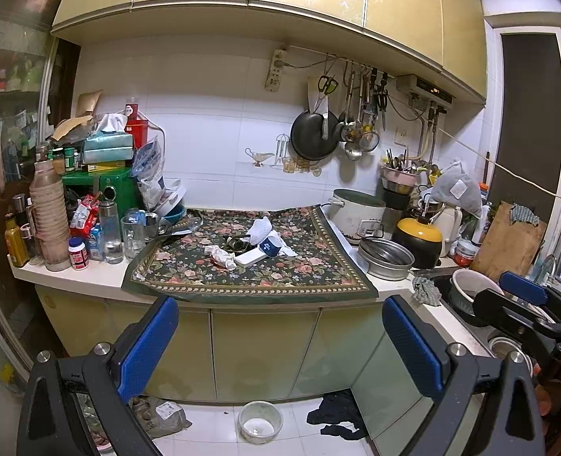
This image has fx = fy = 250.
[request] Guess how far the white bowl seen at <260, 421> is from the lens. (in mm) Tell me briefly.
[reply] It's roughly 861 millimetres from the lens.
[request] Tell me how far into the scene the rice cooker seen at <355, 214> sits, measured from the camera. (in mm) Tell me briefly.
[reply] Approximately 958 millimetres.
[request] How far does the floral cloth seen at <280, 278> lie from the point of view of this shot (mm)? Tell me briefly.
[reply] Approximately 724 millimetres.
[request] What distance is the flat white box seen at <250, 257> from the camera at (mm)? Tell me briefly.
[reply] Looks like 780 millimetres.
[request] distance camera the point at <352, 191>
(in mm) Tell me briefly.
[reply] The depth is 1127 millimetres.
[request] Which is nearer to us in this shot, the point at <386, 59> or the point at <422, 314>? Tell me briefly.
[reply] It's the point at <422, 314>.
